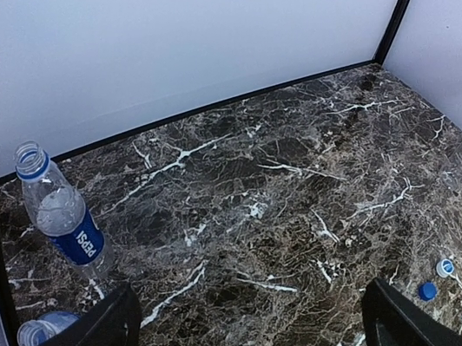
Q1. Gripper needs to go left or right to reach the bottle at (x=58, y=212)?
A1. left

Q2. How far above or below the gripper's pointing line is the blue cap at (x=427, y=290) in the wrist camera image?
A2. down 0.287 m

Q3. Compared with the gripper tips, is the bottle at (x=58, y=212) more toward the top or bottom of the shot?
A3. top

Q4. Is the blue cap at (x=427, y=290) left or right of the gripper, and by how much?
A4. right 0.291 m

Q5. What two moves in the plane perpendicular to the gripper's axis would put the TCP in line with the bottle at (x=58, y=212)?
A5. left 0.170 m, down 0.063 m

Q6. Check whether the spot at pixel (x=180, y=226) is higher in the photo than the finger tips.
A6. yes

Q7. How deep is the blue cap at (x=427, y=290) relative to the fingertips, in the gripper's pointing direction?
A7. 0.187 m

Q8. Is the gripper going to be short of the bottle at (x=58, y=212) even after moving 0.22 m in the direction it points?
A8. no

